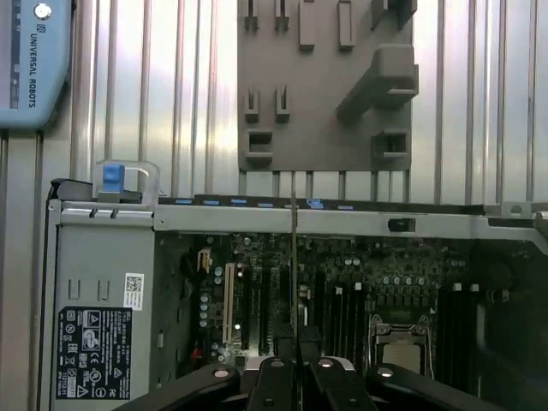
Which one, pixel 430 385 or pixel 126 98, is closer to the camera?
pixel 430 385

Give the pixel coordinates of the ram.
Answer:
(293,258)

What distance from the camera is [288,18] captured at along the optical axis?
389 millimetres

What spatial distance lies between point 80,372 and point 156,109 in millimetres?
287

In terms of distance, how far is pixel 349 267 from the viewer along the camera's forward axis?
15.30 inches

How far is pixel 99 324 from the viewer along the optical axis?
0.233 m

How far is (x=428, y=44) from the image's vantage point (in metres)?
0.416

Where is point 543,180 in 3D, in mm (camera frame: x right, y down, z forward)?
(338, -38, 418)

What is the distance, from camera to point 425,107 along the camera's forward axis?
0.414 meters

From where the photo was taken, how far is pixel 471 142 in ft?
1.365

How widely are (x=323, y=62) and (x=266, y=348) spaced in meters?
0.338

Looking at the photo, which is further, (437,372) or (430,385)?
(437,372)

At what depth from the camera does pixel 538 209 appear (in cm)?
28.6

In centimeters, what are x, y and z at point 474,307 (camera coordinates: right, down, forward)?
(23.6, 11.4, 39.2)

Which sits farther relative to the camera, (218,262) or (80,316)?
(218,262)

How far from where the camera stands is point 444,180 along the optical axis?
1.357 feet

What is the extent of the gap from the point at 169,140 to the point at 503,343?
1.410ft

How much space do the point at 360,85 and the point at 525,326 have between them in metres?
0.281
